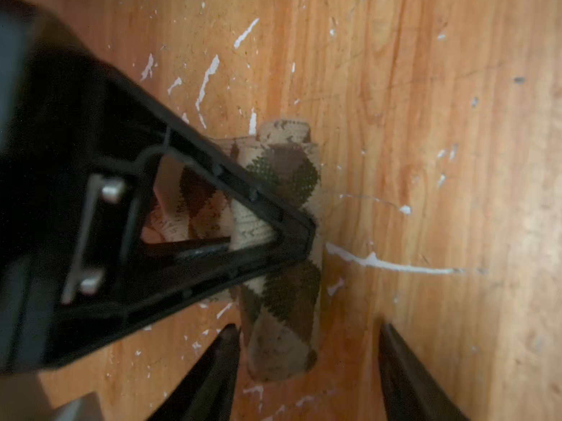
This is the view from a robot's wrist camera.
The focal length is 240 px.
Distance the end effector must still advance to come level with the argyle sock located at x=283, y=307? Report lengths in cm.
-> 0.5 cm
